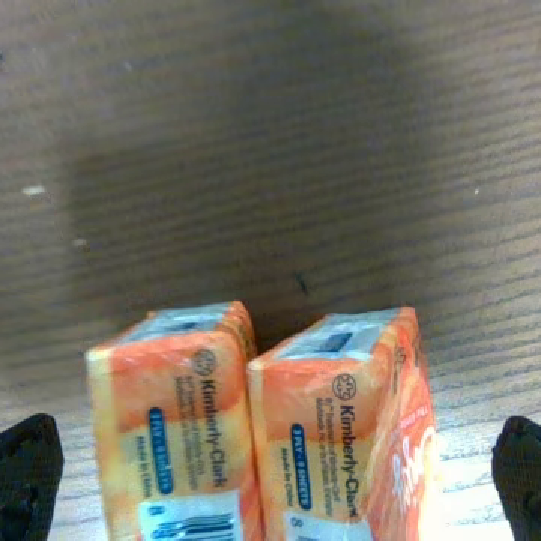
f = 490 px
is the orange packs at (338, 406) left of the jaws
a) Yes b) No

b)

